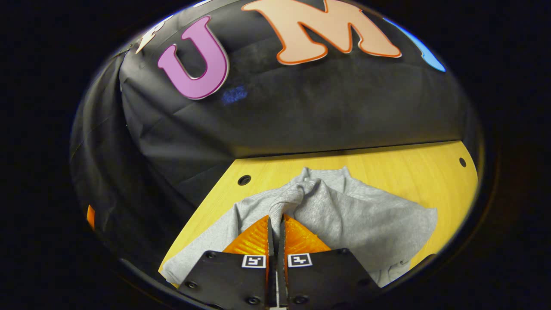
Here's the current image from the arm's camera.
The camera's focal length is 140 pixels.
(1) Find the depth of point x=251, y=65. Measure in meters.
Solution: 0.279 m.
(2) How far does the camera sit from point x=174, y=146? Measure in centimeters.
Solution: 47.2 cm.
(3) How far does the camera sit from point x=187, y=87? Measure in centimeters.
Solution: 32.3 cm.
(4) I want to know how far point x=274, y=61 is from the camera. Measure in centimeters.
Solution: 26.4 cm.
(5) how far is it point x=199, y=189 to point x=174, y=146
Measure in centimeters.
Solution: 31.5 cm.
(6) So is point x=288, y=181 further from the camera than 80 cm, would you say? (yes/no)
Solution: No.
